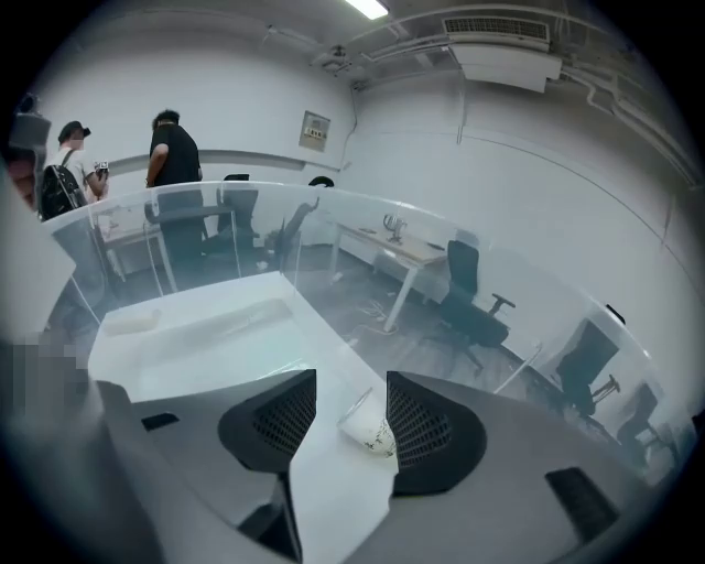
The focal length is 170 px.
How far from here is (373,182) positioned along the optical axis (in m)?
2.24

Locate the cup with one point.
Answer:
[369, 425]

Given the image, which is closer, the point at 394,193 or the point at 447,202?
the point at 447,202

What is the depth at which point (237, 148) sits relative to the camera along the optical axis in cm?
145.6

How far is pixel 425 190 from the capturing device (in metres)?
1.80

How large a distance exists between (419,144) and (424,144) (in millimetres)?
78

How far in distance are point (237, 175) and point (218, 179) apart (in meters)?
0.41

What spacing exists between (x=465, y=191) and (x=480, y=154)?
0.46 meters

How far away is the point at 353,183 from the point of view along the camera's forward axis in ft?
8.21

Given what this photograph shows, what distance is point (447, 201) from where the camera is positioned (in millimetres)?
1665

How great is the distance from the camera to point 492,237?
4.733ft

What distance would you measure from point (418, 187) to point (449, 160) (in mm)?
514

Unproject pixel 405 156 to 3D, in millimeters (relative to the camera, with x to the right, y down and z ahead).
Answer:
(731, -1725, 1819)

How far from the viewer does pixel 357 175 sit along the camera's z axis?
240.8 centimetres

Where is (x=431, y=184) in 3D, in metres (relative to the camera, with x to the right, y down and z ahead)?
(0.983, -1.253, 1.730)

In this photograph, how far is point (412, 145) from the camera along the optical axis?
5.612 feet
